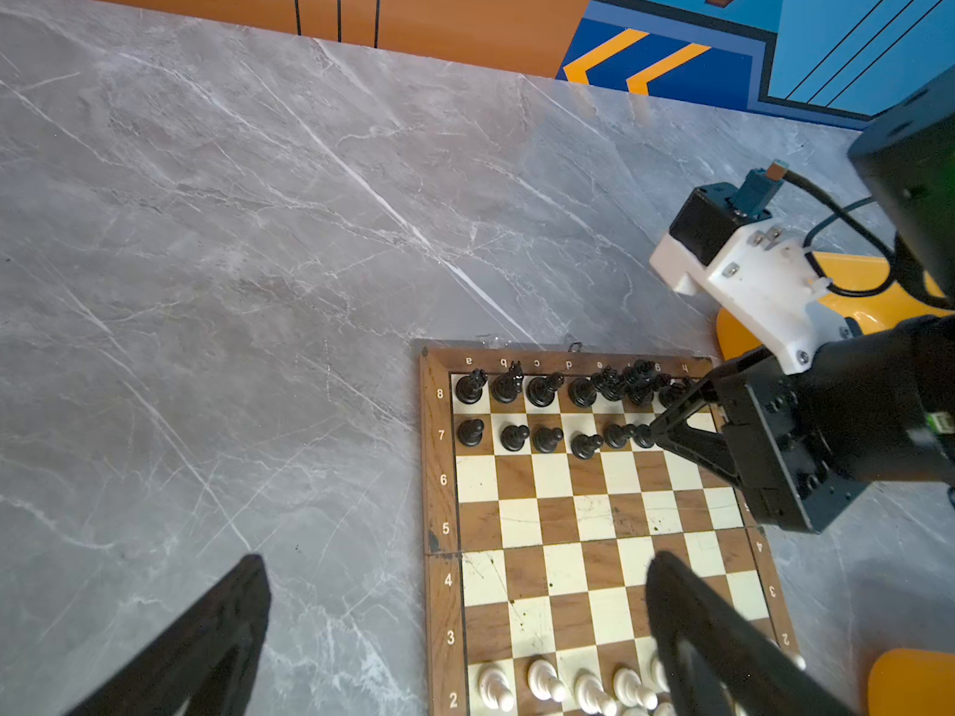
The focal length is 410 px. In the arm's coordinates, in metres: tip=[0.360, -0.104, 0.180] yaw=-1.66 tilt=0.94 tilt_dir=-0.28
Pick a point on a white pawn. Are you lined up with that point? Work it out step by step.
White pawn: at (497, 694)
Going straight down, the gripper lands at: (386, 565)
Offset right in the picture ≈ 0.054 m
Offset up in the picture ≈ -0.052 m
Picture right, in the arm's axes = (cos(yaw), sin(yaw)) = (cos(-1.66), sin(-1.66)) = (-0.089, -0.996)
Picture up, in the arm's axes = (-sin(yaw), cos(yaw)) = (0.996, -0.089)
Move = offset right × picture right + offset up × picture up = 0.054 × (-0.089, -0.996) + (-0.052) × (0.996, -0.089) = (-0.057, -0.049) m
Target = tip + move = (0.360, -0.104) + (-0.057, -0.049) = (0.303, -0.153) m
Distance to move = √((-0.057)² + (-0.049)²) = 0.075 m
Lined up (within 0.02 m)? 0.075 ≥ 0.02, so no
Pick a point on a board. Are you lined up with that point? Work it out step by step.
Board: at (545, 531)
Going straight down, the gripper lands at: (386, 565)
Offset right in the picture ≈ 0.094 m
Offset up in the picture ≈ 0.016 m
Picture right, in the arm's axes = (cos(yaw), sin(yaw)) = (cos(-1.66), sin(-1.66)) = (-0.089, -0.996)
Picture up, in the arm's axes = (-sin(yaw), cos(yaw)) = (0.996, -0.089)
Move = offset right × picture right + offset up × picture up = 0.094 × (-0.089, -0.996) + 0.016 × (0.996, -0.089) = (0.008, -0.095) m
Target = tip + move = (0.360, -0.104) + (0.008, -0.095) = (0.368, -0.199) m
Distance to move = √(0.008² + (-0.095)²) = 0.095 m
Lined up (within 0.02 m)? 0.095 ≥ 0.02, so no
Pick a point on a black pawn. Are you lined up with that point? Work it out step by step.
Black pawn: at (468, 432)
Going straight down, the gripper lands at: (386, 565)
Offset right in the picture ≈ 0.044 m
Offset up in the picture ≈ 0.069 m
Picture right, in the arm's axes = (cos(yaw), sin(yaw)) = (cos(-1.66), sin(-1.66)) = (-0.089, -0.996)
Picture up, in the arm's axes = (-sin(yaw), cos(yaw)) = (0.996, -0.089)
Move = offset right × picture right + offset up × picture up = 0.044 × (-0.089, -0.996) + 0.069 × (0.996, -0.089) = (0.065, -0.050) m
Target = tip + move = (0.360, -0.104) + (0.065, -0.050) = (0.425, -0.154) m
Distance to move = √(0.065² + (-0.050)²) = 0.082 m
Lined up (within 0.02 m)? 0.082 ≥ 0.02, so no
